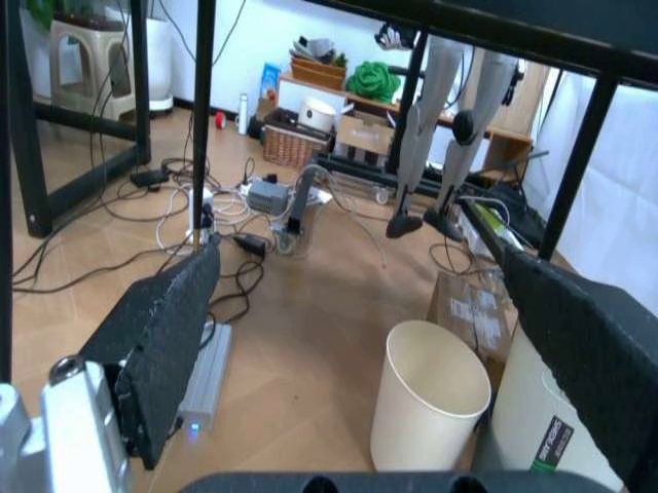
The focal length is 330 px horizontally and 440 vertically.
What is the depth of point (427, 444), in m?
0.656
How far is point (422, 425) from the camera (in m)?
0.646
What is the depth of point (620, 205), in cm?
153.4
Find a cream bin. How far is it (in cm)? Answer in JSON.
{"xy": [427, 406], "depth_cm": 62.8}
